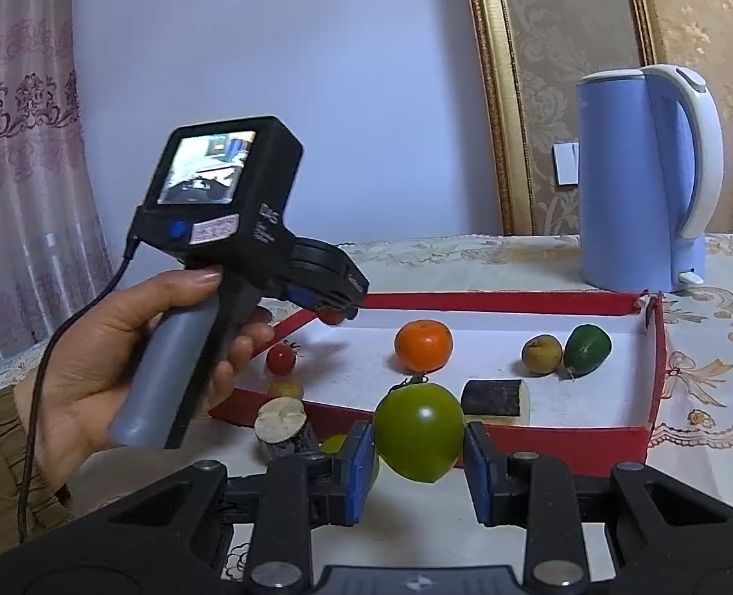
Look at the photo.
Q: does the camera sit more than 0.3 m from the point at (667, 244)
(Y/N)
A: Y.
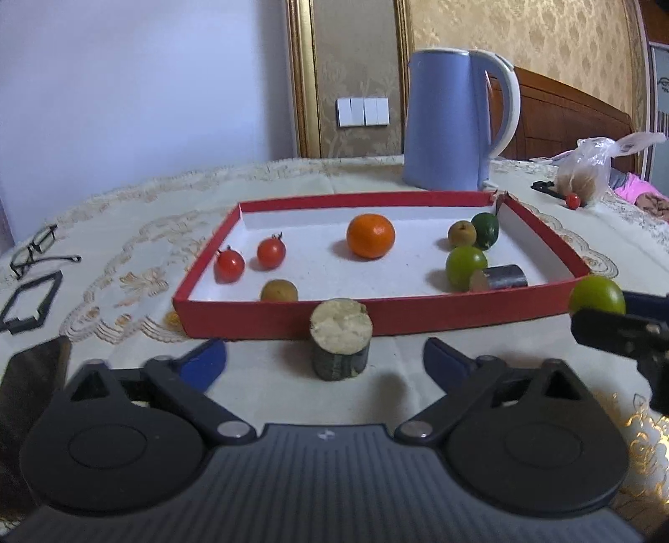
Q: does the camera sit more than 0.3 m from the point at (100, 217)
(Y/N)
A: Y.
